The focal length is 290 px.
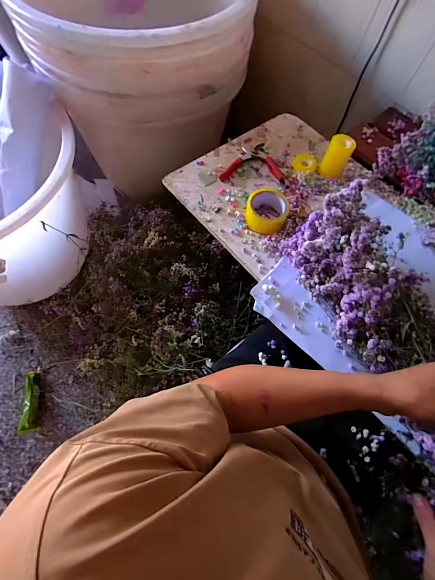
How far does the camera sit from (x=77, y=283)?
1141mm

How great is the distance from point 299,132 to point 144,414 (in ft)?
2.967

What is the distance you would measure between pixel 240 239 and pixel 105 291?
1.871 feet

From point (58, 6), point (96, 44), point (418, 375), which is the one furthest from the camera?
point (58, 6)

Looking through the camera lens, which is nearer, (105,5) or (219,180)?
(219,180)

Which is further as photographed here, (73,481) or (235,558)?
(235,558)

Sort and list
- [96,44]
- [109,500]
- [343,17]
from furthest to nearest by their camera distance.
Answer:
[343,17] > [96,44] > [109,500]

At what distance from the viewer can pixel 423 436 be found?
0.347 m

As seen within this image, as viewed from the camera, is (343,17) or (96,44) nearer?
(96,44)

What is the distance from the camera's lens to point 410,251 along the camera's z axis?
0.739m

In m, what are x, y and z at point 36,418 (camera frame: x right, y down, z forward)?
(-0.662, 0.469, 1.062)

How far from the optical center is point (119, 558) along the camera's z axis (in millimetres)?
144

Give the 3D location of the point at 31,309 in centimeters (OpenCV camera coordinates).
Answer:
(-76.4, 7.9, 119.1)

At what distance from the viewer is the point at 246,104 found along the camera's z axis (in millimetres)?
1367

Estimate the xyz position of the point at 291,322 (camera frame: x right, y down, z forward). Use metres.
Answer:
(0.151, 0.066, 0.593)

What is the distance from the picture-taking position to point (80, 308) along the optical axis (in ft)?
3.752

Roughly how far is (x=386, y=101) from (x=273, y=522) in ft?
4.249

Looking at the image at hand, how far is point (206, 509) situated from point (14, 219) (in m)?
0.779

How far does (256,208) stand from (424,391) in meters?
0.522

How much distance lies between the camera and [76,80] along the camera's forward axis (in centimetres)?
81.8

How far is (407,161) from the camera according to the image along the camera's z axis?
2.643 ft

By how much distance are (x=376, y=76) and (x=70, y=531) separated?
1366mm

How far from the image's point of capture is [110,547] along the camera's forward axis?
14.5 cm
